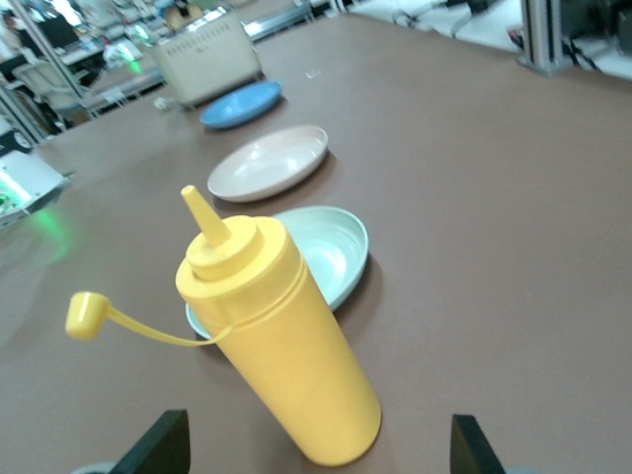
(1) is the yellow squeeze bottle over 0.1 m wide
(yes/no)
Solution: No.
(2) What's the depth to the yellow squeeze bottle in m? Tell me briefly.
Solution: Estimated at 0.183 m.
